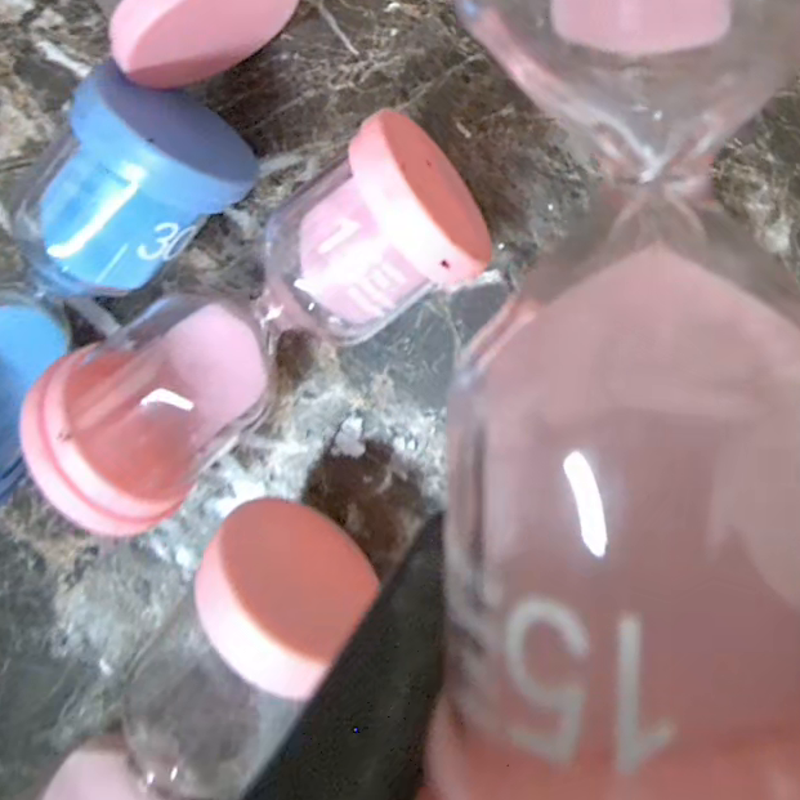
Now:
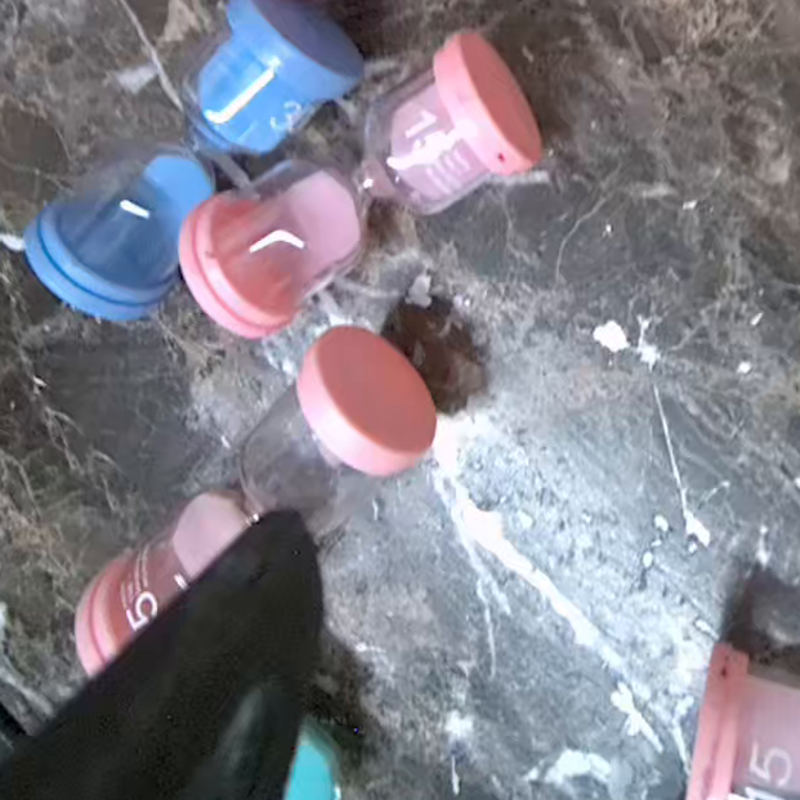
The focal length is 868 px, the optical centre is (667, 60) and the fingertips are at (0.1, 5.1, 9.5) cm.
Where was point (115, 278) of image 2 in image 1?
out of view
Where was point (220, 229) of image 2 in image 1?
[79, 399]
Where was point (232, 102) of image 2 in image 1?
[85, 229]
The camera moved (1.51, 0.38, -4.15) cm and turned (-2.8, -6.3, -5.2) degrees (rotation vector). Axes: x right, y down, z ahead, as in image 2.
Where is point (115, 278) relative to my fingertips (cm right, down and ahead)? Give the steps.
Match in image 1: out of view, so can't triangulate
Estimated depth ≈ 25.6 cm
Right of the camera ≈ -16.3 cm
Down from the camera ≈ 6.0 cm
Offset = (right, down, depth) - fingertips = (-16.3, 6.0, 25.6) - (0.1, 5.1, 9.5) = (-16.4, 0.9, 16.1) cm
If I closed now, would that point be between the fingertips? no
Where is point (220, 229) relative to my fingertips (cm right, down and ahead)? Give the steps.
Match in image 1: (79, 399)
Lens distortion: small, but non-square pixels can throw off triangulation
Estimated depth ≈ 24.7 cm
Right of the camera ≈ -12.7 cm
Down from the camera ≈ 4.5 cm
Offset = (right, down, depth) - fingertips = (-12.7, 4.5, 24.7) - (0.1, 5.1, 9.5) = (-12.8, -0.6, 15.2) cm
If I closed now, would that point be between the fingertips? no
